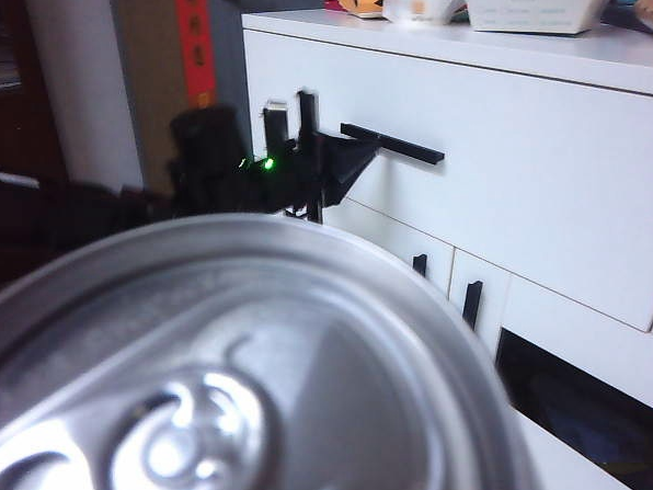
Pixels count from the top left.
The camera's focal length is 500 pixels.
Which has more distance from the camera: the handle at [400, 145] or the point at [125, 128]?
the point at [125, 128]

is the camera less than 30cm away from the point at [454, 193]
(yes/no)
no

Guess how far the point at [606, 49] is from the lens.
42.6cm

